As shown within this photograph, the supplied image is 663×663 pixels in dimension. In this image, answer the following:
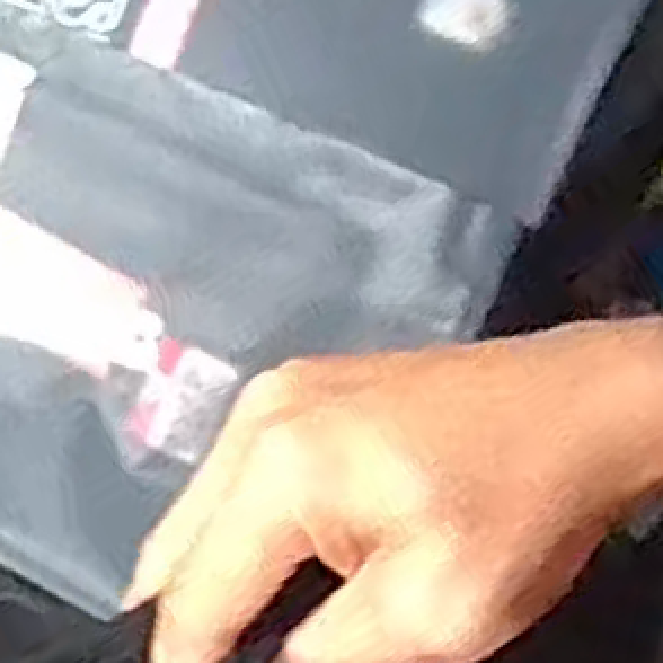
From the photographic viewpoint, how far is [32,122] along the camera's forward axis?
2.277 feet

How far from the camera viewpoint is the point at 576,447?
32.4 centimetres

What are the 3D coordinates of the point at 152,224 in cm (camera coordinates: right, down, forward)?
(-8.4, -5.0, 67.2)

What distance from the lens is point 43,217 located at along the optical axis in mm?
693

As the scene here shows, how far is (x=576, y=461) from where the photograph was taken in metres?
0.323

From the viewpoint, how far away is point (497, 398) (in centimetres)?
33.0

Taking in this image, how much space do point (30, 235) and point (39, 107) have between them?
0.063 metres

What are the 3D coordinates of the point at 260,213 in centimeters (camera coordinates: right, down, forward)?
(-3.2, -5.4, 65.0)

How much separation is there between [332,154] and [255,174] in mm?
36

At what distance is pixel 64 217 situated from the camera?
2.259 feet

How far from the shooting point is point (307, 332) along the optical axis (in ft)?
2.136

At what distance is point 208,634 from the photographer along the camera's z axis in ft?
1.088

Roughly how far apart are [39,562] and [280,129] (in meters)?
0.228

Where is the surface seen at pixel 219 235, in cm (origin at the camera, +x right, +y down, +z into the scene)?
(-5.1, -4.4, 65.9)

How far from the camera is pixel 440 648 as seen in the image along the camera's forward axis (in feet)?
1.051
